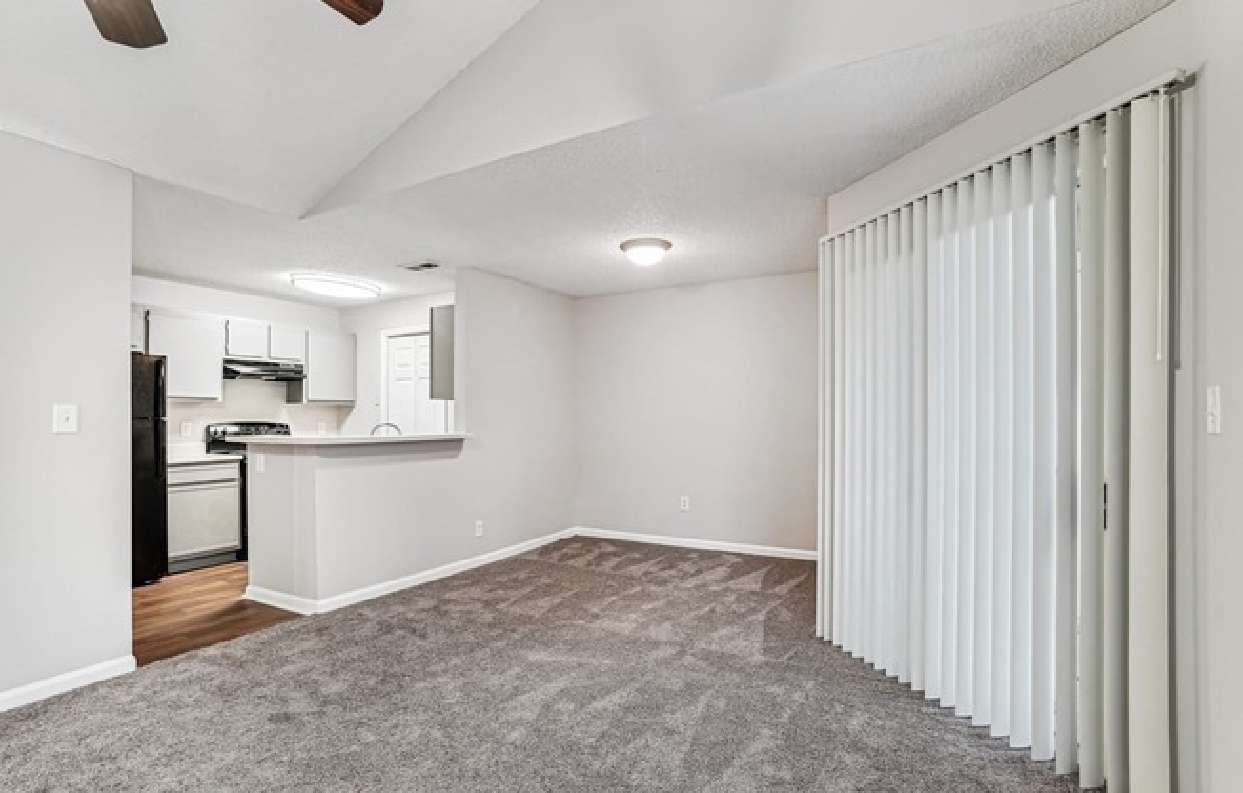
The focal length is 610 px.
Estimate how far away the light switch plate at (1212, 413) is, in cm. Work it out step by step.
Edges: (1214, 385), (1214, 434)
True size ≈ 12.4 cm
Size in pixels = 434 - 385 = 49 px
Distance = focal length × true size / size in pixels = 610 × 12.4 / 49 = 154.4 cm
